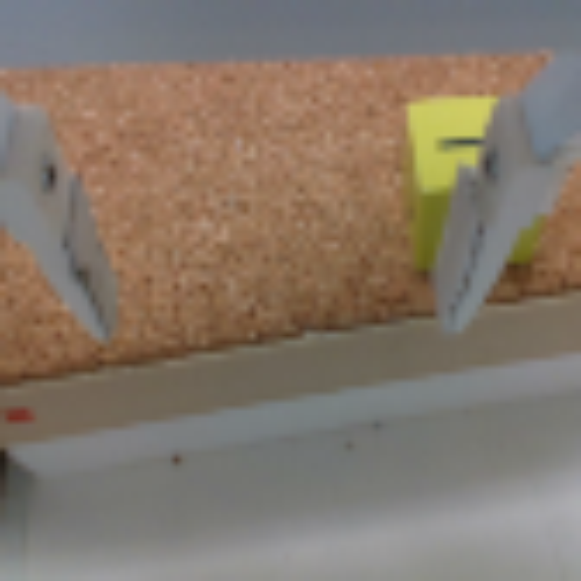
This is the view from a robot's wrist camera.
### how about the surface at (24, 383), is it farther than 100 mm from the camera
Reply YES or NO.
YES

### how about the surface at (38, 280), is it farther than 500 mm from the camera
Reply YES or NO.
NO

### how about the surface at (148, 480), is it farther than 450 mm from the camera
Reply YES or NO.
NO

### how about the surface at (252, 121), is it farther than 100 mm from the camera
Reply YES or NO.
YES

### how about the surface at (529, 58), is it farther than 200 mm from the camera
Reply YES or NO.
YES

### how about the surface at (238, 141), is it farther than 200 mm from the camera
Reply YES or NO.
YES

